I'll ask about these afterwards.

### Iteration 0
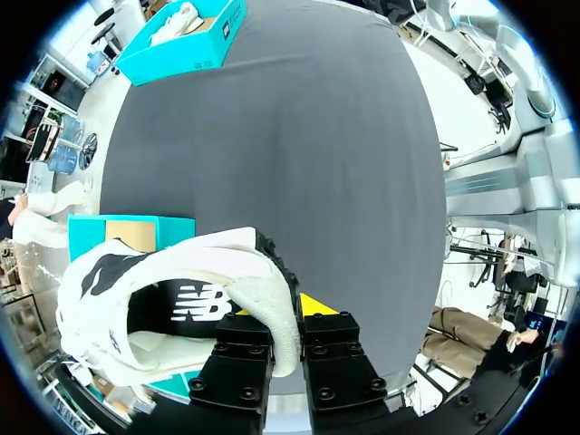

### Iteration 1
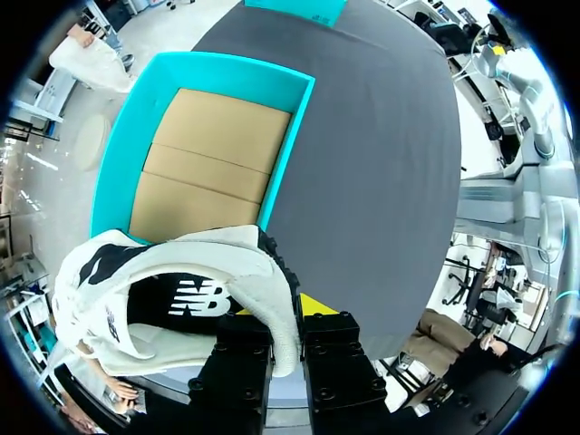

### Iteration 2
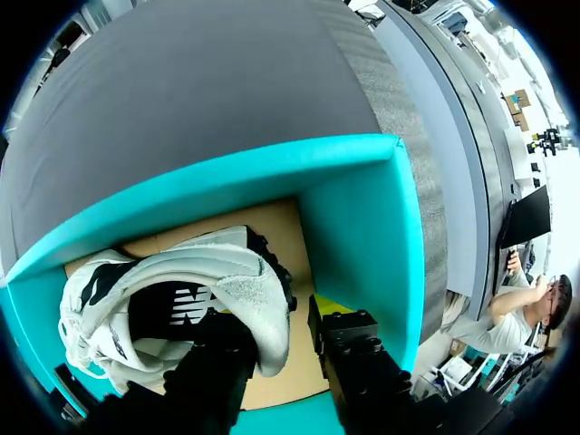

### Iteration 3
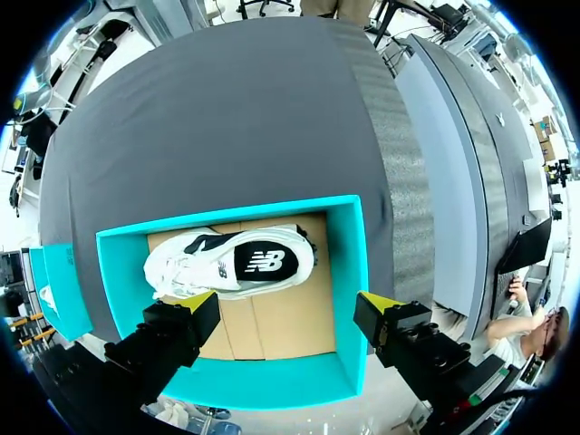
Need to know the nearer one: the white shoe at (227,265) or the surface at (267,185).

Should be the white shoe at (227,265).

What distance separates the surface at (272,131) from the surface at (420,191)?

roughly 335 mm

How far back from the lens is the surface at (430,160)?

Somewhere near 597 mm.

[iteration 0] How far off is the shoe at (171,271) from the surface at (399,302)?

It comes to 512 mm.

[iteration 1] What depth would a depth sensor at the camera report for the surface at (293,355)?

76 mm, roughly.

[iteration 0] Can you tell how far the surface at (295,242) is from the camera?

The camera is 380 mm from the surface at (295,242).

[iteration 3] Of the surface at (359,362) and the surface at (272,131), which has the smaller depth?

The surface at (359,362), by the look of it.

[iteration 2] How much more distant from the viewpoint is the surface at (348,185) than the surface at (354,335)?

The surface at (348,185) is 22 mm farther back.

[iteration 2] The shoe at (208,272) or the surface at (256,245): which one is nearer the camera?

The shoe at (208,272), it seems.

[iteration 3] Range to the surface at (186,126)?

Somewhere near 325 mm.

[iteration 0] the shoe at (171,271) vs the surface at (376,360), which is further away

My answer is the surface at (376,360).

